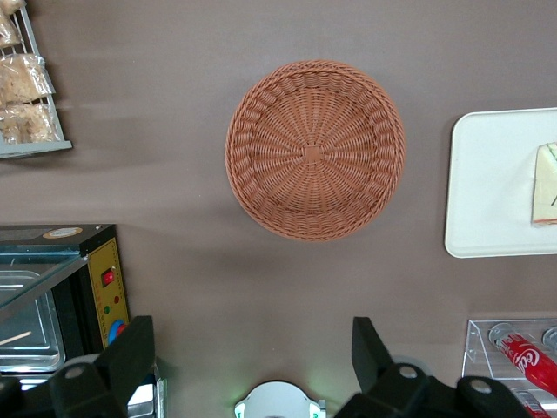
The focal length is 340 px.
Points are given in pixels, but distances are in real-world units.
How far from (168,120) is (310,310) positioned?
1.484ft

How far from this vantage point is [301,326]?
0.69m

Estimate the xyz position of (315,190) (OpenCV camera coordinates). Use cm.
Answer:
(6.2, -4.2, 60.9)

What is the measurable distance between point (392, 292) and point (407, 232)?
12.6cm

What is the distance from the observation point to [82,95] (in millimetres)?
588

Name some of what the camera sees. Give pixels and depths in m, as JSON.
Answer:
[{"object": "tray", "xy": [487, 178], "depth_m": 0.604}]

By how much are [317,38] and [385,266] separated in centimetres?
42.8

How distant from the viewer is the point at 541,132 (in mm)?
580

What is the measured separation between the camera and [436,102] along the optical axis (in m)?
0.57

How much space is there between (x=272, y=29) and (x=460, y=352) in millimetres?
723

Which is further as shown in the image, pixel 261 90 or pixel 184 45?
pixel 184 45

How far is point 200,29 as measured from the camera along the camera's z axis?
556 mm

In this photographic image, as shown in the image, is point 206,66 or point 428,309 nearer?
point 206,66

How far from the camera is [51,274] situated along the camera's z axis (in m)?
0.47

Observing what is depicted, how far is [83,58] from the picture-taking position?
57.2 centimetres

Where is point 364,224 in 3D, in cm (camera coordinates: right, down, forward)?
(14.2, 1.8, 57.6)

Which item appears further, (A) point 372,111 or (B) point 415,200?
(B) point 415,200

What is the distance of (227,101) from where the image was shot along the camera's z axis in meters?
0.58
